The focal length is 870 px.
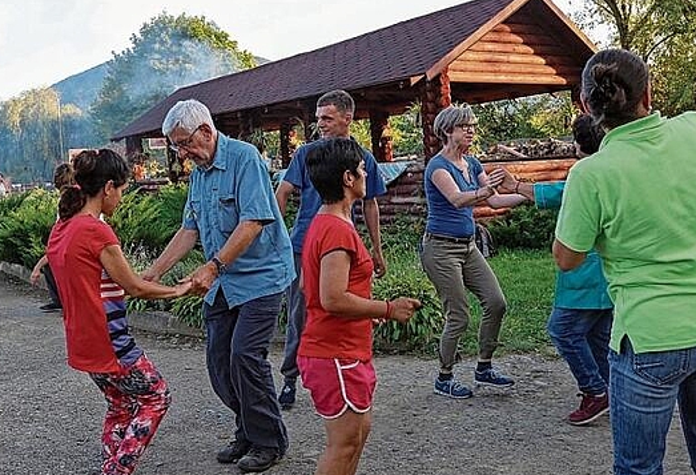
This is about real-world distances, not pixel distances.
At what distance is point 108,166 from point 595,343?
302 centimetres

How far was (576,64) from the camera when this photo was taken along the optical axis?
17.1 meters

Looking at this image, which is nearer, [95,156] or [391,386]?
[95,156]

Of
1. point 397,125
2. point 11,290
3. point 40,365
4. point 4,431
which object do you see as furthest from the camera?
point 397,125

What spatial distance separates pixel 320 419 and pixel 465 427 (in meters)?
0.90

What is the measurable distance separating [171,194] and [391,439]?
11.5 meters

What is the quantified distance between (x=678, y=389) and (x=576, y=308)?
2.39 meters

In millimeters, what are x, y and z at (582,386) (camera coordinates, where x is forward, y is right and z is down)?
(5133, 1359, 867)

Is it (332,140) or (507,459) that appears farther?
(507,459)

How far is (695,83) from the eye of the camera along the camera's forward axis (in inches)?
878

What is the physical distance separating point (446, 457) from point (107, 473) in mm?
1786

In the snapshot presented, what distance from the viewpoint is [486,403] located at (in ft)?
18.4

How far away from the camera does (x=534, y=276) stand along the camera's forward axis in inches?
413

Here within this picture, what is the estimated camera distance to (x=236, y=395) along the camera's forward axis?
15.3 feet

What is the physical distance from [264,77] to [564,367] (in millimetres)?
17068

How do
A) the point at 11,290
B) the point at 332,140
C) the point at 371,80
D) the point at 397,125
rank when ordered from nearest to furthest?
the point at 332,140
the point at 11,290
the point at 371,80
the point at 397,125

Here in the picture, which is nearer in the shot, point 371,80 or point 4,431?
point 4,431

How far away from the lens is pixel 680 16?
23.2 m

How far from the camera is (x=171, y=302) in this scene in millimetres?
8752

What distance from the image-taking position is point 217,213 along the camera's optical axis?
4.52 meters

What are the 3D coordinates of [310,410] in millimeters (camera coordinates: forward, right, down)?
(5587, -241, 1115)

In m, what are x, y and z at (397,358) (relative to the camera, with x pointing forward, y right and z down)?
(6.92, 0.39, 0.96)

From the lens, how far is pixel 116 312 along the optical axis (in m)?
3.86
